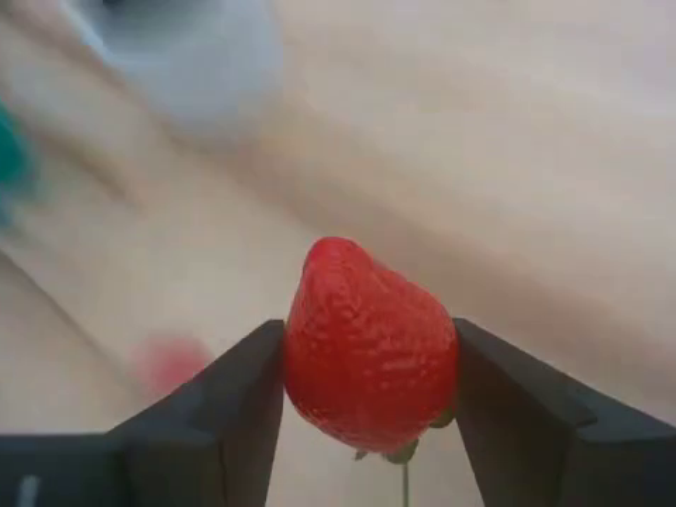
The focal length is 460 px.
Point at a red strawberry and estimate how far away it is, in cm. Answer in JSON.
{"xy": [371, 342], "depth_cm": 8.8}
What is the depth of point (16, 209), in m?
0.342
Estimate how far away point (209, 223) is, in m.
0.278
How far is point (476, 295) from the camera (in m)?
0.212
